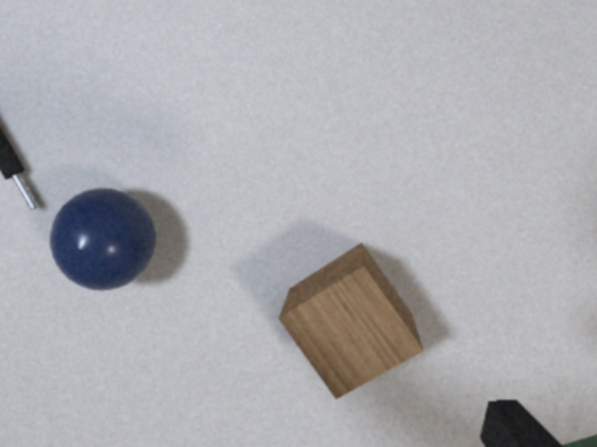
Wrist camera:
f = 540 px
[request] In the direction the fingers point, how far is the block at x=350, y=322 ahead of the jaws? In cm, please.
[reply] Estimated 9.1 centimetres.
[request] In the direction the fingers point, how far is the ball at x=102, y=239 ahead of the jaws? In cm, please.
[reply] Estimated 11.2 centimetres.
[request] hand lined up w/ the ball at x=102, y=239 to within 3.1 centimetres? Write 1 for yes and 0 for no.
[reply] 0
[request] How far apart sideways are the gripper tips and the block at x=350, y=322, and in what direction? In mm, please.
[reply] Just about 52 millimetres right.
